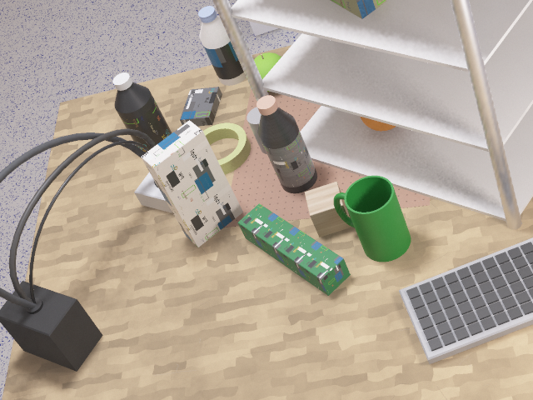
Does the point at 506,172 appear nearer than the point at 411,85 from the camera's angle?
Yes

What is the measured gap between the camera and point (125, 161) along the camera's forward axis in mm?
1997

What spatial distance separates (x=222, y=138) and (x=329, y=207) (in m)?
0.33

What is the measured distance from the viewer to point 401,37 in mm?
1508

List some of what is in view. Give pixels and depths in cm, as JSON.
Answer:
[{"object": "bottle", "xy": [139, 110], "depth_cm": 190.3}, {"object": "box", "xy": [192, 183], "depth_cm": 172.5}]

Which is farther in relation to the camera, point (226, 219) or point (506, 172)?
point (226, 219)

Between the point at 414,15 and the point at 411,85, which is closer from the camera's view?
the point at 414,15

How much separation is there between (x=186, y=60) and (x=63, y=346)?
1.64m

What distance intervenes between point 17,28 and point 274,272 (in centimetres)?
212.6

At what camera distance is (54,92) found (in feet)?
10.77

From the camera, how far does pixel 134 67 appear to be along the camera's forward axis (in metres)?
3.24

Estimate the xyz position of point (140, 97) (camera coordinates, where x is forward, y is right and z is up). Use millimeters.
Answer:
(1901, -213, 172)

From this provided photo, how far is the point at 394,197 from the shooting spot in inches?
62.77

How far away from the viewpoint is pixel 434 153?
1763 mm

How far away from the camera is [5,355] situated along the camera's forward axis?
264.2 centimetres

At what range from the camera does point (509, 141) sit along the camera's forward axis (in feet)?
5.68

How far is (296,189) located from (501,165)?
1.269 ft

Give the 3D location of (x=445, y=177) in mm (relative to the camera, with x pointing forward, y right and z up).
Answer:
(1723, 274, 35)
